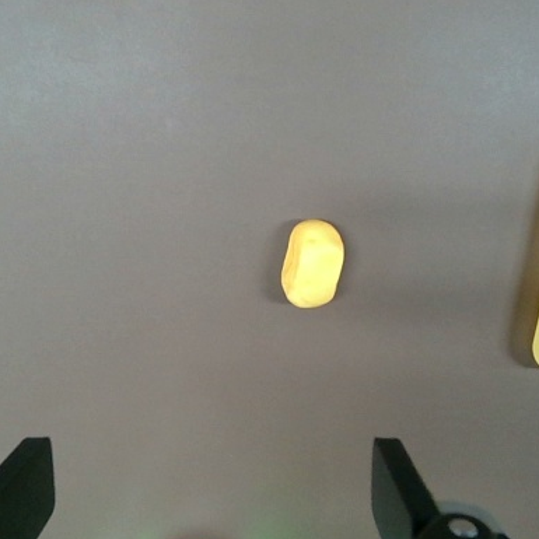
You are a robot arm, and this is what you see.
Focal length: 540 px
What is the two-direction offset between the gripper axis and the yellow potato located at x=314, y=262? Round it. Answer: right 8 centimetres, then up 4 centimetres
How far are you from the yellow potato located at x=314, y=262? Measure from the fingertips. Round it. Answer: 39 centimetres
